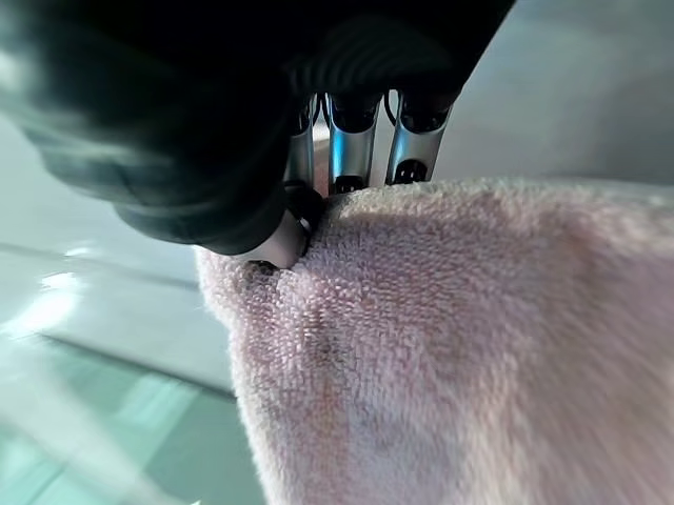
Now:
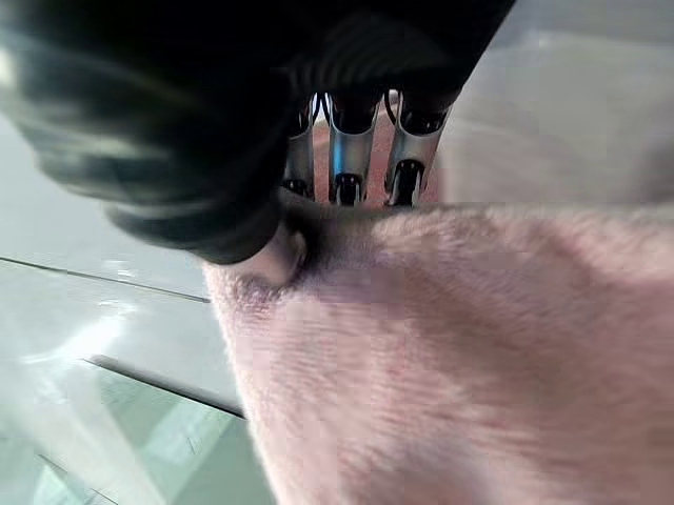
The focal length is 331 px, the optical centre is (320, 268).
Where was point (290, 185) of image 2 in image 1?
on the gripper
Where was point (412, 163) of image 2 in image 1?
on the gripper
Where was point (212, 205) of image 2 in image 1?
on the gripper
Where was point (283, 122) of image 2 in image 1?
on the gripper
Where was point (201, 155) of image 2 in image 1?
on the gripper
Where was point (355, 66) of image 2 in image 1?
on the gripper
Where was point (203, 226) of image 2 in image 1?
on the gripper
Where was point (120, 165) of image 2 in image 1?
on the gripper
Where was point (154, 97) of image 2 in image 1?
on the gripper
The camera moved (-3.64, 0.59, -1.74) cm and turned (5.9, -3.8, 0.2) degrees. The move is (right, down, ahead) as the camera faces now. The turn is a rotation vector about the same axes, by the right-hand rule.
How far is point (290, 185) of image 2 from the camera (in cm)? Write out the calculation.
Same point in image 1: it moves with the camera, so can't triangulate
Depth by eye ≈ 11.4 cm
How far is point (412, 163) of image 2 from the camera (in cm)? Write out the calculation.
Same point in image 1: it moves with the camera, so can't triangulate
Depth by eye ≈ 10.9 cm
